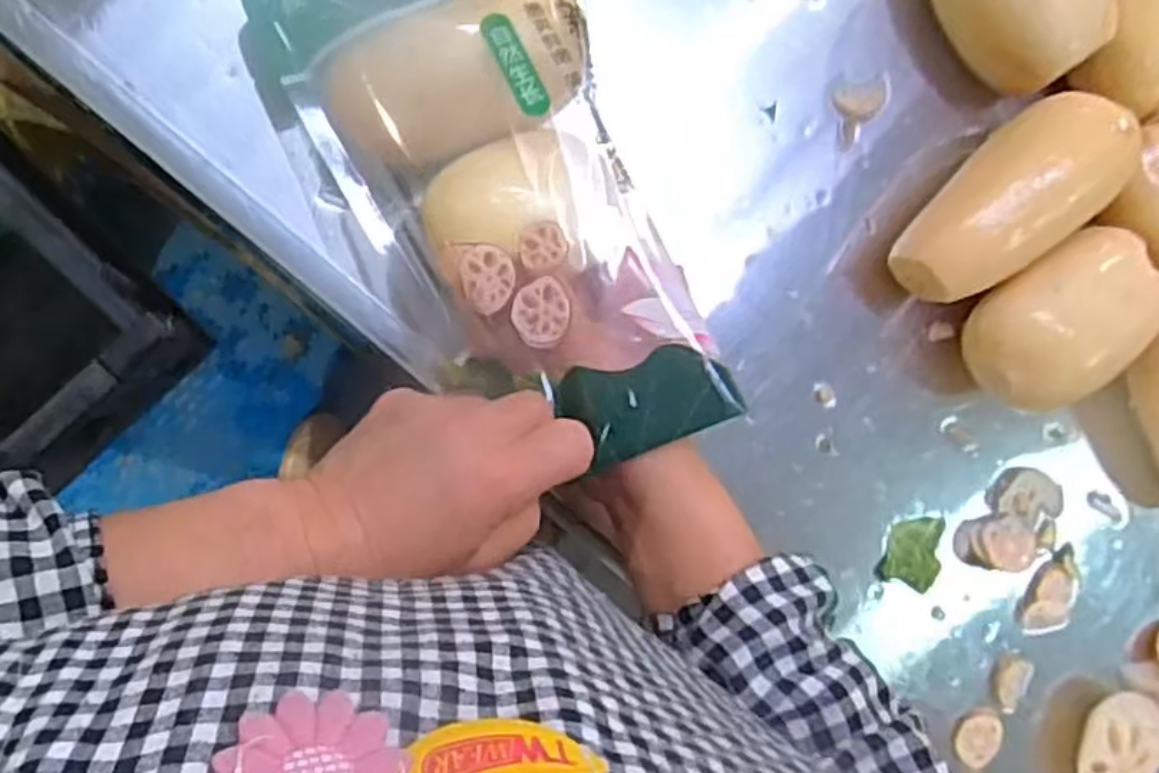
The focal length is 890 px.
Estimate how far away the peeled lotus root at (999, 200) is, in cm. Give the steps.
Edge pixels: (896, 284), (1129, 112)
Real size ≈ 16.1 cm
Size in pixels = sqrt((1129 - 896)^2 + (284 - 112)^2) = 290 px
Distance = focal length * real size / size in pixels = 890 * 16.1 / 290 = 49.4 cm
